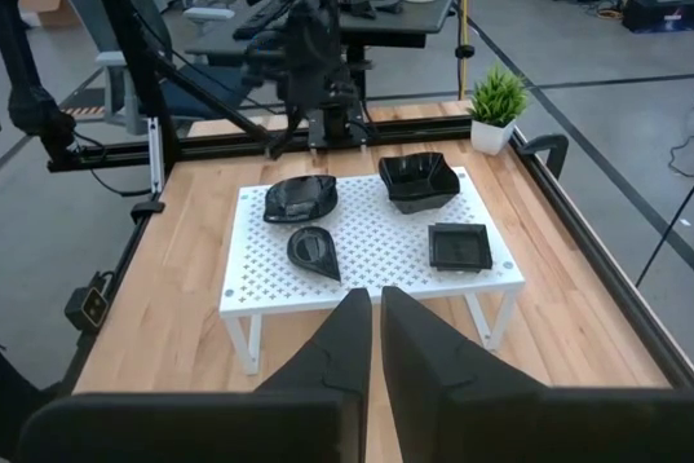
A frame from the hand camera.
Give the straight-line distance between the square black plate at 459,241 and the tool tip. (in mm)
Answer: The fingertips are 370 mm from the square black plate at 459,241.
